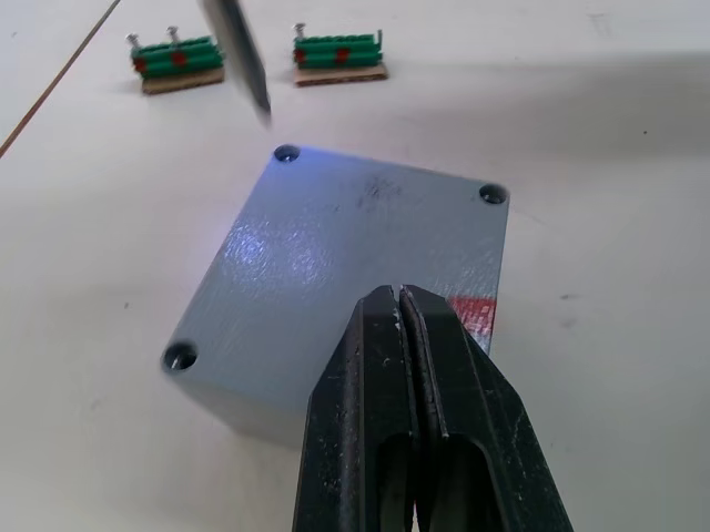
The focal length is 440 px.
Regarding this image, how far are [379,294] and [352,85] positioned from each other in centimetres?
17.7

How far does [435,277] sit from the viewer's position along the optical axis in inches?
4.28

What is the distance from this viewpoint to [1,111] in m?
0.234

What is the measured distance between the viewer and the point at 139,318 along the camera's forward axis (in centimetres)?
16.4

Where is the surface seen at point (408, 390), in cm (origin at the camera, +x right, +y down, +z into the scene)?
(0.8, 1.9, 6.4)

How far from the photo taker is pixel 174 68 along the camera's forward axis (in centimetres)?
22.9

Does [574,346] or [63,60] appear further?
[63,60]

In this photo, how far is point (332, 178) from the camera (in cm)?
12.7

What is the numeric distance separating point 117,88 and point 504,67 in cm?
21.9

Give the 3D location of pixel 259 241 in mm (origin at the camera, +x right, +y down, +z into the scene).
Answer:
(-25, -6, 115)

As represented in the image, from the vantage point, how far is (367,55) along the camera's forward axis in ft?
0.766

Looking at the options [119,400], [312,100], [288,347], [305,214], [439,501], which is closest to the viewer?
[439,501]

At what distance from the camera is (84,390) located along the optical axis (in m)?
0.150

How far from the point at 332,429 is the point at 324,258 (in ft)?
0.187

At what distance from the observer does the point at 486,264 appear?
111 millimetres

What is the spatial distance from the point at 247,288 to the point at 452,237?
0.054m

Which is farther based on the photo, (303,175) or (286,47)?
(286,47)

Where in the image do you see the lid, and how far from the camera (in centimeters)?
(355, 234), 11.6 centimeters
